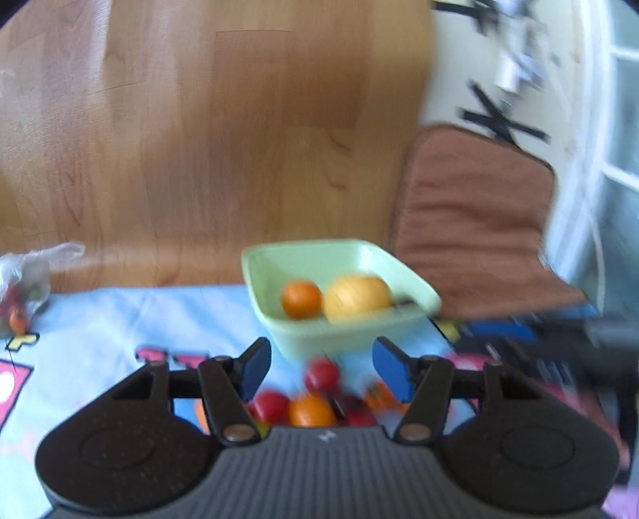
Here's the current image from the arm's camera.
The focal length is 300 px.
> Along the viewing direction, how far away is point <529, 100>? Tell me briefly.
Point <529, 100> sits 36.6cm from the camera.
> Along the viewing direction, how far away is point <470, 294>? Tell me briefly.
Point <470, 294> sits 37.2cm from the camera.
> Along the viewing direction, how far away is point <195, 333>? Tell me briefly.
Point <195, 333> sits 27.5cm from the camera.
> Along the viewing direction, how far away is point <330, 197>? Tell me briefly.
Point <330, 197> sits 39.5cm from the camera.
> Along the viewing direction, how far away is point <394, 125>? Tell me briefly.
Point <394, 125> sits 34.8cm from the camera.
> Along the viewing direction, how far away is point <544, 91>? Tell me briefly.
Point <544, 91> sits 35.8cm from the camera.
